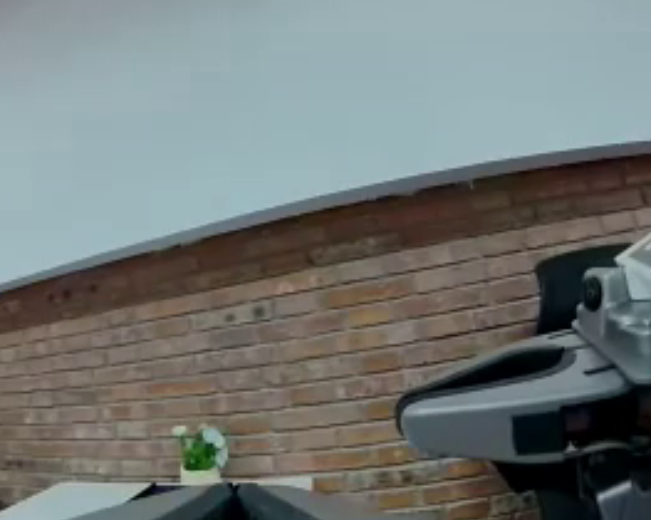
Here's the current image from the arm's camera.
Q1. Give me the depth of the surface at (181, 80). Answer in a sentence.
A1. Seen from the camera, the surface at (181, 80) lies at a depth of 988 mm.

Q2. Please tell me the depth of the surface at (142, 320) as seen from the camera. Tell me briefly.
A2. The surface at (142, 320) sits 1016 mm from the camera.

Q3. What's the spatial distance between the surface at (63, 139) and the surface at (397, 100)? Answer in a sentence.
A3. The actual distance between the surface at (63, 139) and the surface at (397, 100) is close to 1012 mm.

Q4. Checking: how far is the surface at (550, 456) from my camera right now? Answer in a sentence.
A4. Seen from the camera, the surface at (550, 456) lies at a depth of 146 mm.

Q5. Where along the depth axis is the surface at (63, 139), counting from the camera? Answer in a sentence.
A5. The distance between the lens and the surface at (63, 139) is 995 mm.

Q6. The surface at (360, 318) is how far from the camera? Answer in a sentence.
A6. In camera coordinates, the surface at (360, 318) has a depth of 981 mm.

